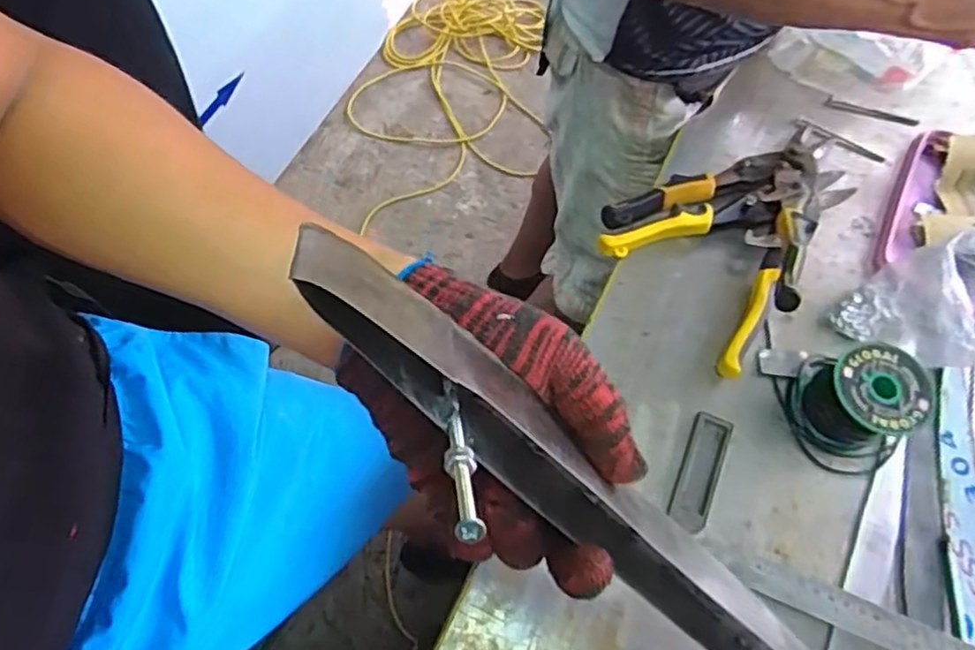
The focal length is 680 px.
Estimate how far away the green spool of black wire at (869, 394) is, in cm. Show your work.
Opposite edges: (787, 400), (933, 400)
Actual span ≈ 11.2 cm
Span in the image = 933 − 787 = 146 px
Distance = focal length × actual span ÷ span in the image = 680 × 11.2 ÷ 146 = 52.2 cm
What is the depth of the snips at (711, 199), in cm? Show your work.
Opposite edges: (619, 259), (834, 171)
Actual span ≈ 21.0 cm
Span in the image = √((834 − 619)² + (259 − 171)²) = 232 px
Distance = focal length × actual span ÷ span in the image = 680 × 21.0 ÷ 232 = 61.6 cm
